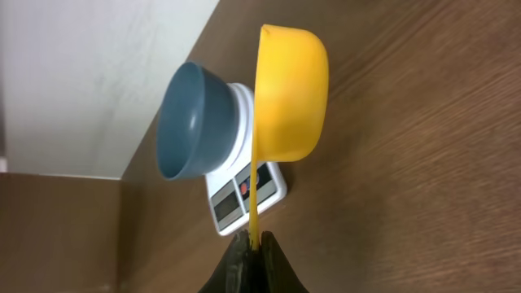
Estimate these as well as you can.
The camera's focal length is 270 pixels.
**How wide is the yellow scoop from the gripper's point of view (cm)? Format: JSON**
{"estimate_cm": 3}

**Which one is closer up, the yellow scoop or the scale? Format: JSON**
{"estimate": "yellow scoop"}

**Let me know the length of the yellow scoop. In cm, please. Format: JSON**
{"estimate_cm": 6}

